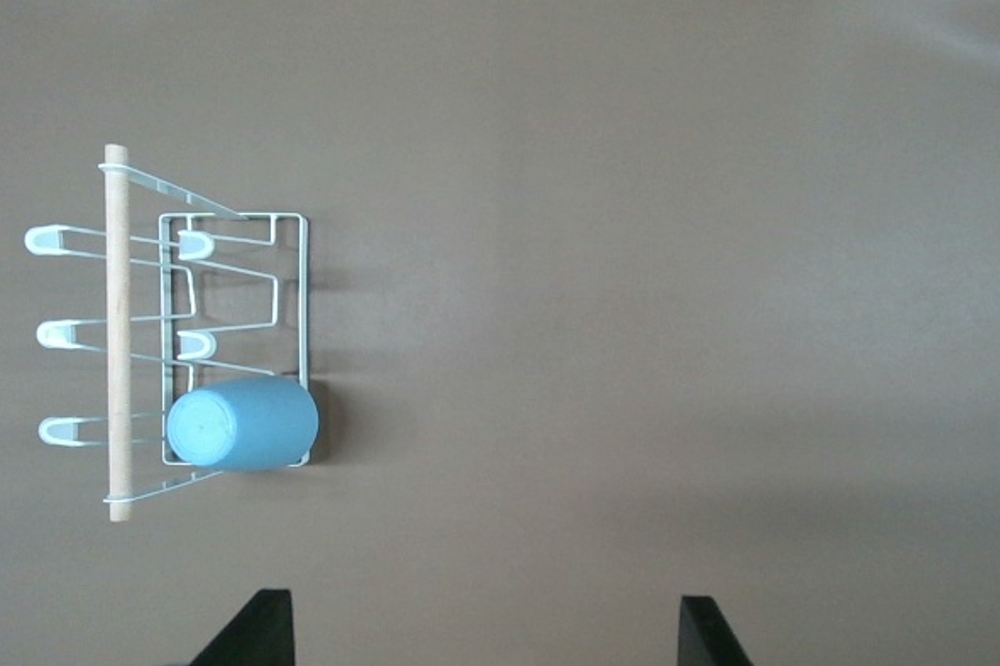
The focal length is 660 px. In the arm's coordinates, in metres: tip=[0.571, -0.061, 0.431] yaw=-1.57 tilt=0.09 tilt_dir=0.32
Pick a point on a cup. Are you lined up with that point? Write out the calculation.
Cup: at (244, 425)
Going straight down, the gripper lands at: (532, 452)
Offset right in the image ~ -0.194 m
Offset up in the image ~ 0.037 m
Image right, in the arm's axes = (cos(yaw), sin(yaw)) = (cos(-1.57), sin(-1.57)) = (0.001, -1.000)
Image up, in the arm's axes = (-sin(yaw), cos(yaw)) = (1.000, 0.001)
Move = offset right * image right + offset up * image up = -0.194 * (0.001, -1.000) + 0.037 * (1.000, 0.001) = (0.037, 0.194) m
Target = tip + move = (0.571, -0.061) + (0.037, 0.194) = (0.608, 0.133) m
Distance to move = sqrt(0.037**2 + 0.194**2) = 0.197 m
Lined up (within 0.02 m)? 0.197 >= 0.02, so no
